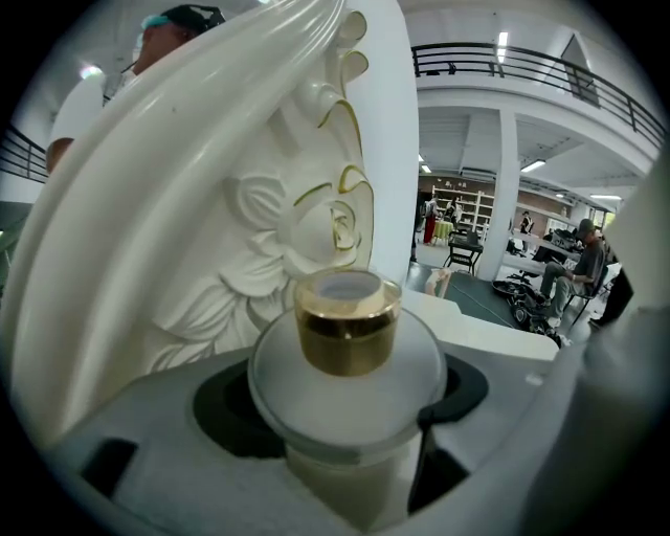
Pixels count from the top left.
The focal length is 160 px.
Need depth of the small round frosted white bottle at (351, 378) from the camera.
7.2 centimetres.

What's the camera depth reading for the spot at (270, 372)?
7.0 centimetres.

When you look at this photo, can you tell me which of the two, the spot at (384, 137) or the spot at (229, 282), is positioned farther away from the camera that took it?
The spot at (384, 137).

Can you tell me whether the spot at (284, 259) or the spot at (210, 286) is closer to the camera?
The spot at (210, 286).

